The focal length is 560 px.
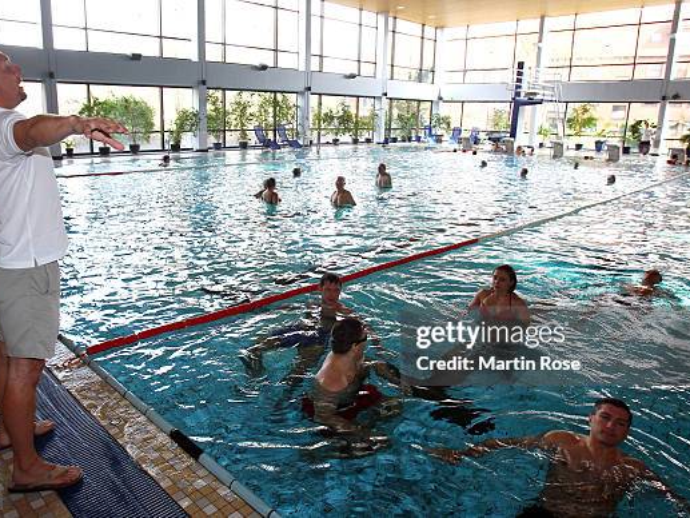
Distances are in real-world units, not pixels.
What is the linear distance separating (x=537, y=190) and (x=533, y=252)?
24.6ft

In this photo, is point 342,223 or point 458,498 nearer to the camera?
point 458,498

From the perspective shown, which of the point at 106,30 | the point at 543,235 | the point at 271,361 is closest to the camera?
the point at 271,361

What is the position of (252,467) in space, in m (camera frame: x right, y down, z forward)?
(-0.53, 1.19, 3.20)

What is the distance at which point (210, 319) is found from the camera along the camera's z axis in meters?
5.33

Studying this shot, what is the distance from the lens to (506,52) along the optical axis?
35.9 meters

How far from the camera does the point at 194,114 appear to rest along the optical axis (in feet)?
78.5

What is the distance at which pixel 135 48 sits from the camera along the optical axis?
22350mm

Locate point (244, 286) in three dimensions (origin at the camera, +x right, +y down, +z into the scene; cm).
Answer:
(-115, 31, 646)

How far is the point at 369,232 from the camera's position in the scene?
31.6ft

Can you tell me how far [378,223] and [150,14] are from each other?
57.7 feet

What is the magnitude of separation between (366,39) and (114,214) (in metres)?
26.2

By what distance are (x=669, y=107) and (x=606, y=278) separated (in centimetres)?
2746

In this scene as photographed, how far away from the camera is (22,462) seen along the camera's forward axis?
246 cm

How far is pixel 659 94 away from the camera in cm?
2978

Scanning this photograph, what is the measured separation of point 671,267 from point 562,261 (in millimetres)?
1432

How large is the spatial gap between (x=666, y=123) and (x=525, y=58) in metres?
9.25

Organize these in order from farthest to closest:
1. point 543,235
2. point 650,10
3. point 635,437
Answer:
point 650,10 > point 543,235 > point 635,437

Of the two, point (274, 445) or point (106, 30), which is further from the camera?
point (106, 30)

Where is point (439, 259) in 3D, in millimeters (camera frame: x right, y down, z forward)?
(1333, 9, 8012)

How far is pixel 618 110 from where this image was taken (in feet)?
107

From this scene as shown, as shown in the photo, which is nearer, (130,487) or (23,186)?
(23,186)

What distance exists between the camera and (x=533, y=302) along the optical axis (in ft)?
20.8
